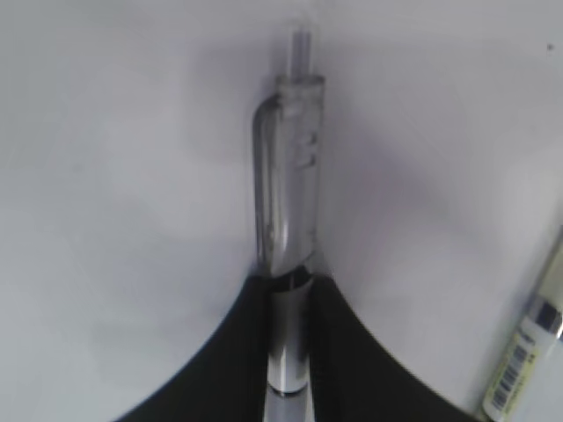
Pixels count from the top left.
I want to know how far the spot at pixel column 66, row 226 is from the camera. 11.0 centimetres
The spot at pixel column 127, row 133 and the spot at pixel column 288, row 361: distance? 7.1 centimetres
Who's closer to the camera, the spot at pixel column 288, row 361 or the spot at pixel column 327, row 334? the spot at pixel column 327, row 334
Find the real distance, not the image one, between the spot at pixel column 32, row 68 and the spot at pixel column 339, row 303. 8.7 centimetres
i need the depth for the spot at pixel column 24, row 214 10.9 centimetres
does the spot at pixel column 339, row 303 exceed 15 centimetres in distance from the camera no
